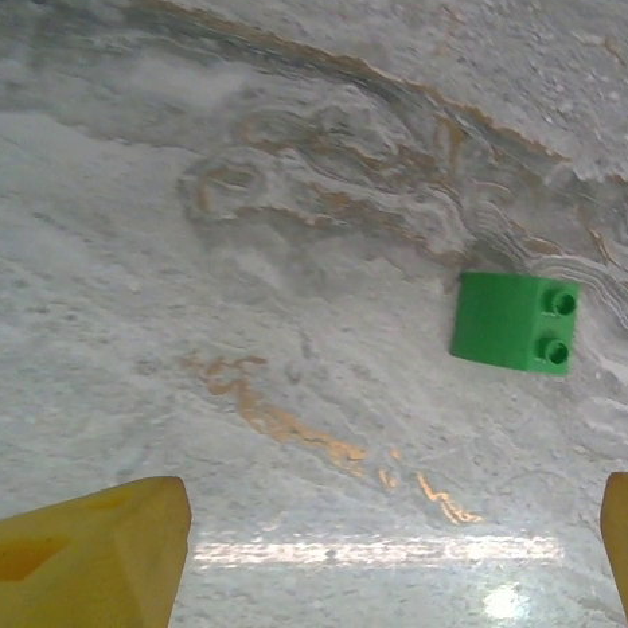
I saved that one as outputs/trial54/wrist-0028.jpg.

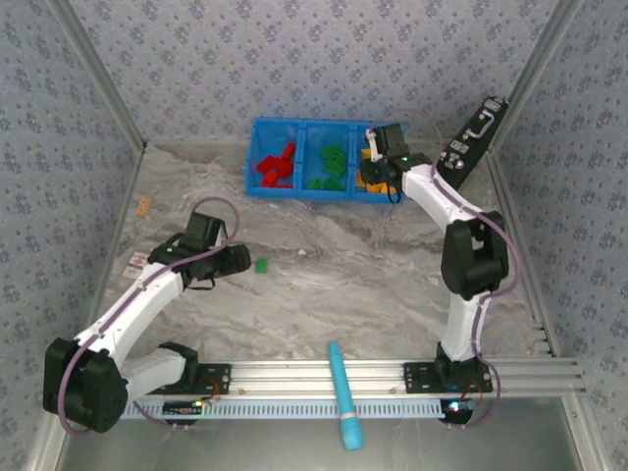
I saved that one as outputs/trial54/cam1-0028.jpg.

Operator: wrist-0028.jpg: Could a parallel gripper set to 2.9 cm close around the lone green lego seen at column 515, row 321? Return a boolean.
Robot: false
